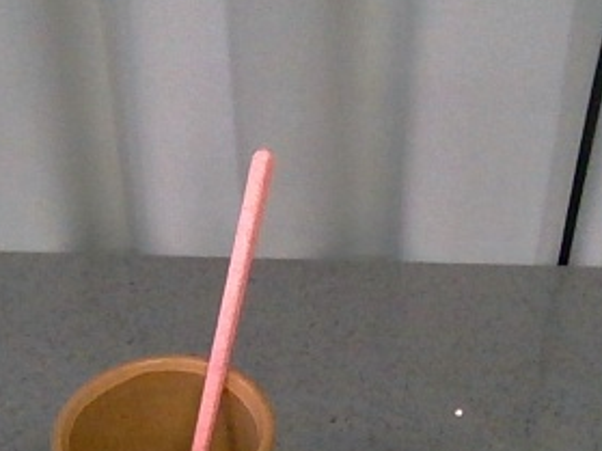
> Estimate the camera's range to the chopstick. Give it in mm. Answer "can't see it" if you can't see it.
Along the camera's viewing axis, the chopstick is 329 millimetres out.
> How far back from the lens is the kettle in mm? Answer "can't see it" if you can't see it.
can't see it
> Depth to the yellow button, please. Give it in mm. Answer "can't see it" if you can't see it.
can't see it
